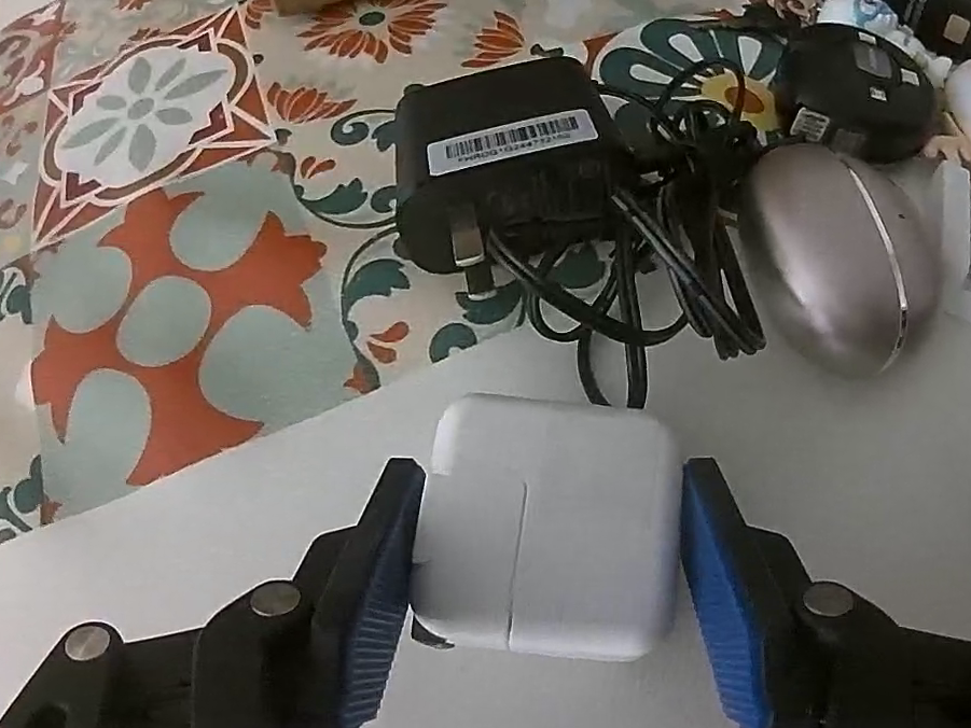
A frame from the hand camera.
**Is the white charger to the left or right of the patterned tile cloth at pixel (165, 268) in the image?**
right

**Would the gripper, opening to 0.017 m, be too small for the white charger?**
yes

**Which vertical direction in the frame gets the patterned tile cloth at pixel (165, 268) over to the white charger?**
down

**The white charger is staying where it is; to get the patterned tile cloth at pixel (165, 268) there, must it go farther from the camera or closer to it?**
closer

